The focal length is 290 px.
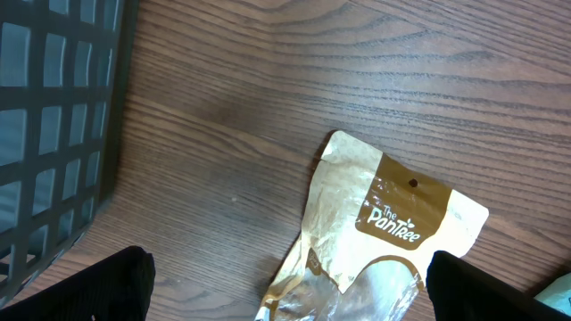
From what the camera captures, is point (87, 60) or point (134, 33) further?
point (134, 33)

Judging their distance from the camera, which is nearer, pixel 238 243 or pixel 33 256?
pixel 33 256

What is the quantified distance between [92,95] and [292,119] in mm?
141

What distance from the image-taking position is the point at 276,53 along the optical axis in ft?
0.758

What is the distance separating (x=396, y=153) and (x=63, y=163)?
237 mm

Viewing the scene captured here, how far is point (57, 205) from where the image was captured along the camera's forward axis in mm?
175

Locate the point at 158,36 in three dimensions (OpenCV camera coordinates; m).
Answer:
(-0.103, -0.101, 0.233)

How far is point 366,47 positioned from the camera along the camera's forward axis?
8.91 inches

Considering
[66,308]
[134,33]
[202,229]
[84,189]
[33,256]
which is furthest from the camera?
[202,229]

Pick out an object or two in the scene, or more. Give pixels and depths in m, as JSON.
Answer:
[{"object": "tan-and-brown paper pouch", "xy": [392, 222], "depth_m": 0.228}]

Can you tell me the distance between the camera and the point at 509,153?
0.238 metres

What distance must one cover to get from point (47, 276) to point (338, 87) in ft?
1.115

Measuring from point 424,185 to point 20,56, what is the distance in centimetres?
26.3

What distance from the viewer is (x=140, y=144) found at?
0.831ft

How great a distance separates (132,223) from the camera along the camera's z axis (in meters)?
0.271

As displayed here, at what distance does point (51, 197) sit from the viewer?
0.167 metres

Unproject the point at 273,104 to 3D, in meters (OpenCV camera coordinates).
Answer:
(-0.011, -0.047, 0.240)

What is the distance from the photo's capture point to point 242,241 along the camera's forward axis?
269 millimetres
